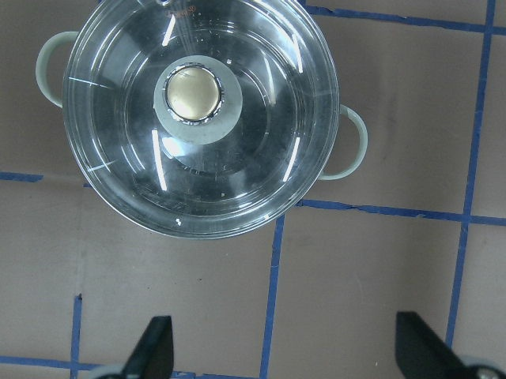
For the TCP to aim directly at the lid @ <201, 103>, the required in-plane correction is 5 cm to the left and 11 cm up.
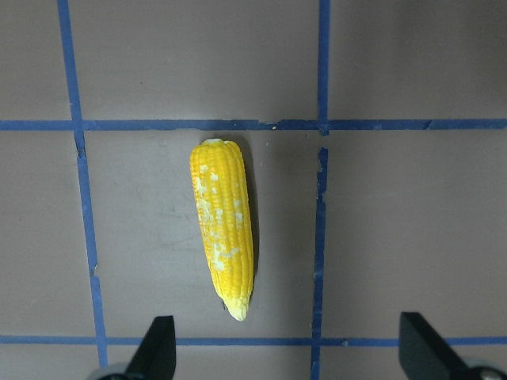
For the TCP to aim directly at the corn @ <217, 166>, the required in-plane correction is 5 cm to the left and 6 cm up.
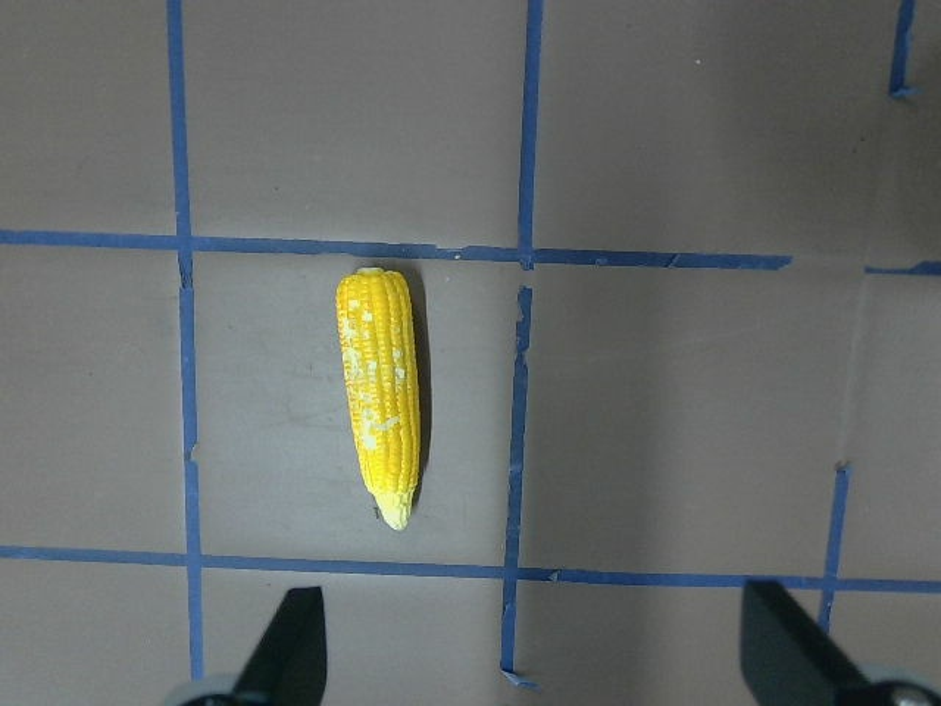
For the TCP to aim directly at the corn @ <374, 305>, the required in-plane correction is 8 cm to the left and 6 cm up.
